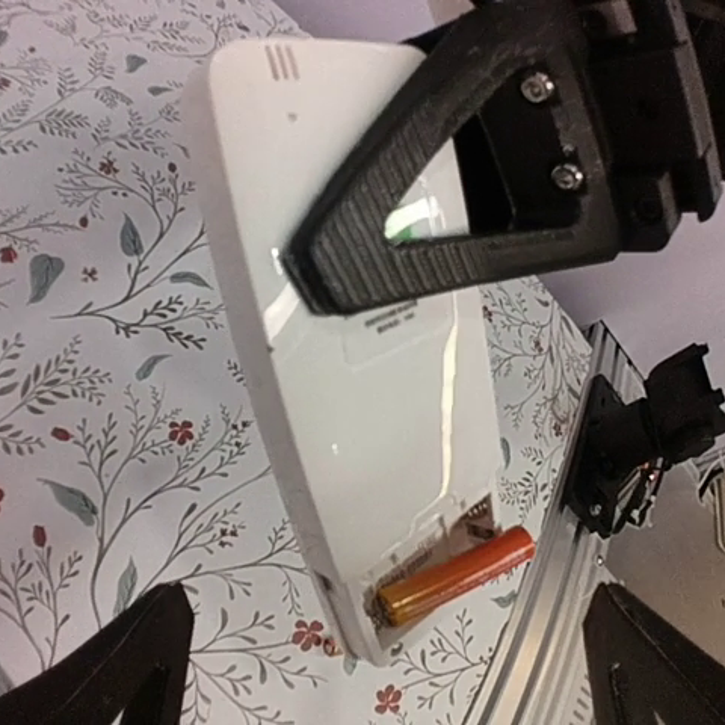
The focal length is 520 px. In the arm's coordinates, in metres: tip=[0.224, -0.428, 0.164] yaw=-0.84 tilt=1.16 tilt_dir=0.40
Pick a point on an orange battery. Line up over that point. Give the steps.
Orange battery: at (407, 600)
Spot straight below the gripper: (353, 625)
Error right in the image ~ 0.013 m
Error up in the image ~ 0.007 m
Image right, in the arm's axes = (cos(yaw), sin(yaw)) = (cos(-0.84), sin(-0.84)) = (0.667, -0.745)
Image up, in the arm's axes = (-sin(yaw), cos(yaw)) = (0.745, 0.667)
Move = error right * image right + error up * image up = 0.013 * (0.667, -0.745) + 0.007 * (0.745, 0.667) = (0.014, -0.005) m
New position = tip + move = (0.224, -0.428) + (0.014, -0.005) = (0.238, -0.433) m
Length of the move = sqrt(0.014**2 + (-0.005)**2) = 0.015 m
Lined up before the move (within 0.02 m)? 0.015 < 0.02, so yes
